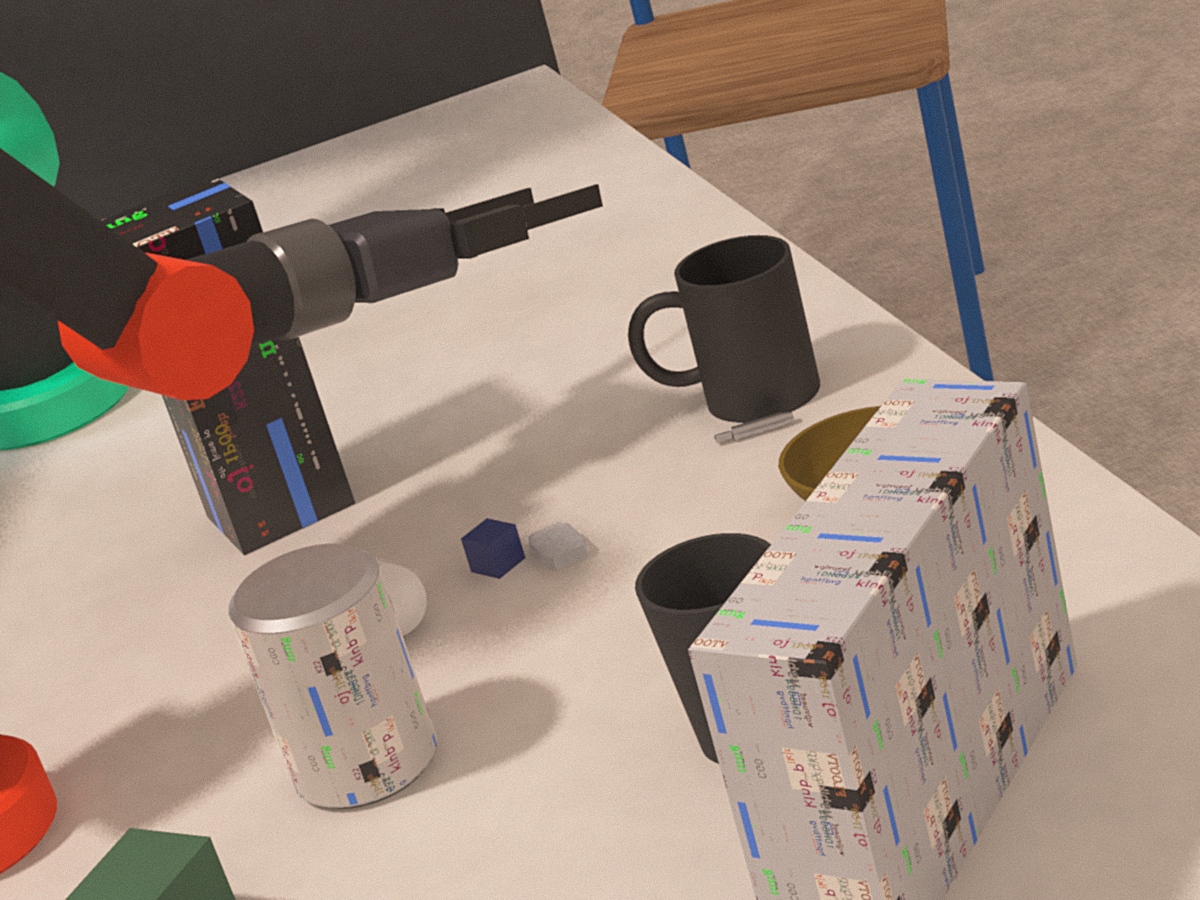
Q1. What is the true 3D distance from the plug located at (755, 427) to pixel (673, 431)?
A. 0.01 m
B. 0.06 m
C. 0.02 m
D. 0.03 m
A1. B

Q2. Which is closest to the camera between the plug located at (755, 427) and the box located at (892, 652)?
A. the plug
B. the box
A2. B

Q3. Am I right that pixel (970, 849) is closer to the camera than the mug located at (738, 329), or not?
A. No
B. Yes
A3. B

Q4. distance the cube located at (493, 548) and the mug located at (738, 329)
A. 0.10 m
B. 0.20 m
C. 0.05 m
A4. B

Q5. farther from camera: pixel (791, 838) than the cube located at (493, 548)?
A. No
B. Yes
A5. A

Q6. For the log: distance between the box located at (892, 652) and pixel (267, 501)?
A. 0.37 m
B. 0.57 m
A6. B

Q7. I need to know which is nearer the camera, pixel (405, 670) or pixel (717, 410).
A. pixel (717, 410)
B. pixel (405, 670)
A7. B

Q8. depth of pixel (673, 431) relative to pixel (45, 818), how much more
A. 0.22 m
B. 0.46 m
A8. A

